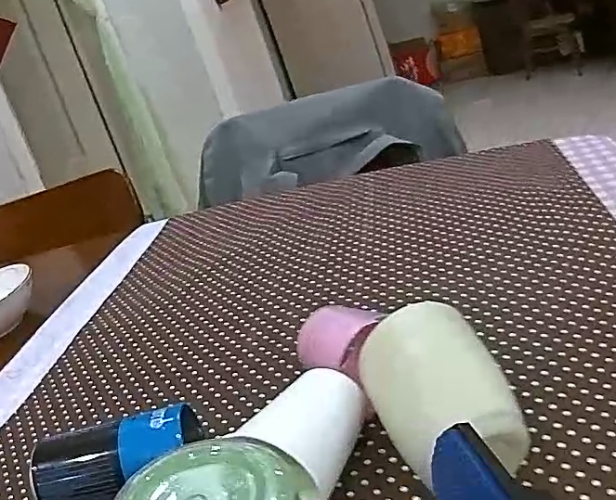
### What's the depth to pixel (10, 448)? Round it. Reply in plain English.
17 inches, roughly.

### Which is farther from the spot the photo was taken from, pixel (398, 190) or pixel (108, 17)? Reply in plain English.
Pixel (108, 17) lies farther out.

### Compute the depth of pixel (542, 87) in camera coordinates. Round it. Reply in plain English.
Maybe 146 inches.

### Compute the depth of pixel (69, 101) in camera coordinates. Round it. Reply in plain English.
Roughly 92 inches from the viewpoint.

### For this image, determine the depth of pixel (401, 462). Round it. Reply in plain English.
That's 13 inches.

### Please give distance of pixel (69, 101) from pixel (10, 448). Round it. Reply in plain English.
I'd say 87 inches.

